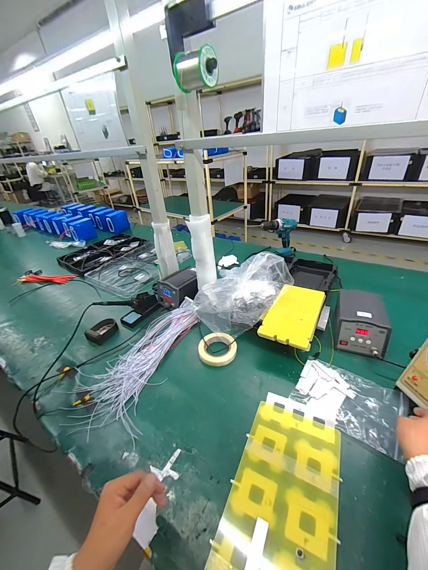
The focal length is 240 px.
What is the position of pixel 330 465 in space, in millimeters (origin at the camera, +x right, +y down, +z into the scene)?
(175, 271, 354)

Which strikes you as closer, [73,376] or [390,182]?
[73,376]

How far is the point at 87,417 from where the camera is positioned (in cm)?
57.0

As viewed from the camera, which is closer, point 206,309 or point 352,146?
point 206,309

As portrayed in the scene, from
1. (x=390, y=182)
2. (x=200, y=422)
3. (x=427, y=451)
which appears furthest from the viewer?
(x=390, y=182)

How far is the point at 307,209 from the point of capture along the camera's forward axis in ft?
8.498

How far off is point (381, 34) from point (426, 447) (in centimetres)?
65.5

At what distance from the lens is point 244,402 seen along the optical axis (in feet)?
1.912

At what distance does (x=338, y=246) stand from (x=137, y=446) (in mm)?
2712

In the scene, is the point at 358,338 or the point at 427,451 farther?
the point at 358,338

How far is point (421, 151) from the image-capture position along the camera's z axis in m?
1.979

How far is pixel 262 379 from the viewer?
63.8 cm

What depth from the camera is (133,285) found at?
1058 millimetres

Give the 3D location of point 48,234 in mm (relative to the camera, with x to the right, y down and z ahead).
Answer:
(-1342, -412, 1913)

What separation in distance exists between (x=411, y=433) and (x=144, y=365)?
60.7 cm

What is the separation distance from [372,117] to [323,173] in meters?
2.329

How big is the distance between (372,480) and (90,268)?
1315 millimetres

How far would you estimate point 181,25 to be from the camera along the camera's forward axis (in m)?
0.492

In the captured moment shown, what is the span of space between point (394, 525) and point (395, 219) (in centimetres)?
245.2

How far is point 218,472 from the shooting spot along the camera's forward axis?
471 mm

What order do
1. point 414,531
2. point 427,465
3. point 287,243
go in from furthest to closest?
1. point 287,243
2. point 427,465
3. point 414,531

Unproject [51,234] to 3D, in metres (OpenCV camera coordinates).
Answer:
(-1.307, -0.409, 1.897)

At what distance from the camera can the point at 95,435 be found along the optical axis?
0.536 metres
